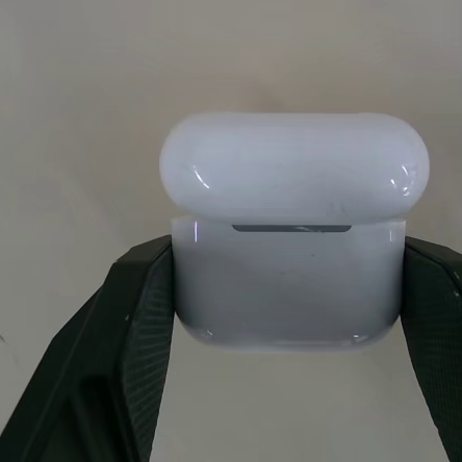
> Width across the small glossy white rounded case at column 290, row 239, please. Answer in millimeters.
49
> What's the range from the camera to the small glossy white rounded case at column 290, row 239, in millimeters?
82
